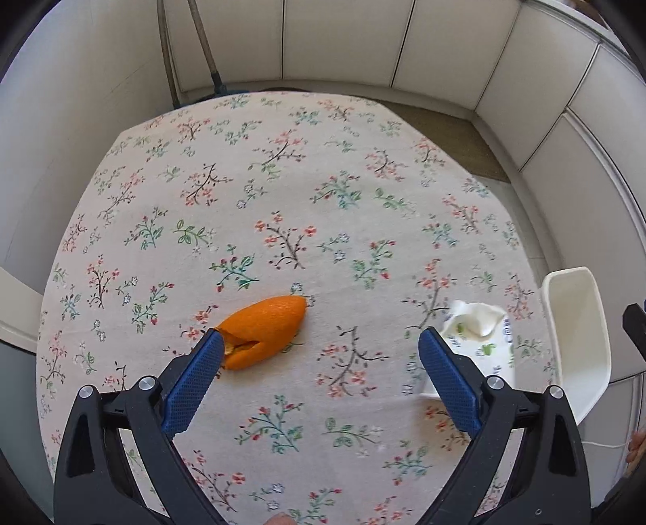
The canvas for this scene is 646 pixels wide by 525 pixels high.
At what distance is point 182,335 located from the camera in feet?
0.557

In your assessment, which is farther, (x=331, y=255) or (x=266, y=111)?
(x=266, y=111)

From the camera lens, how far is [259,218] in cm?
22.1

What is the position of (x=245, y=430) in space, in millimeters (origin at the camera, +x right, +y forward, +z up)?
(-56, 143, -120)

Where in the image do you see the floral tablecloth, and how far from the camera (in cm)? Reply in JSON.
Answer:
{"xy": [283, 194], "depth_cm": 23.1}

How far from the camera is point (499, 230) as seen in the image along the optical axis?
0.247m

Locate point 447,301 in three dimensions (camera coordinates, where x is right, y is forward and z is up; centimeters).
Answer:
(11.2, 20.1, -3.4)

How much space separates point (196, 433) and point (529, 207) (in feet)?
3.280

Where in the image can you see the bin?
(573,343)

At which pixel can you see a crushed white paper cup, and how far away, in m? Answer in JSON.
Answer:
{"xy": [481, 343], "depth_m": 0.161}

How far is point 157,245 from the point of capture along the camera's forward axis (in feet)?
0.652

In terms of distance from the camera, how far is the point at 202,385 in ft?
0.276

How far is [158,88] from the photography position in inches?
19.81

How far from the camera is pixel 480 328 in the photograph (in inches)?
6.46

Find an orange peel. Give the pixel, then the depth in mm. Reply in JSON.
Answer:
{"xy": [263, 331], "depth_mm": 162}

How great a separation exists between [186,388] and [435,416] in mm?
182

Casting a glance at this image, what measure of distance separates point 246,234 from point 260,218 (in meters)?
0.021

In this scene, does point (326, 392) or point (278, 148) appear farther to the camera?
point (278, 148)

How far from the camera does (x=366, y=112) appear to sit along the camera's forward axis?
0.309m

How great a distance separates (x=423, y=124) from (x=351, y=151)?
2.389ft
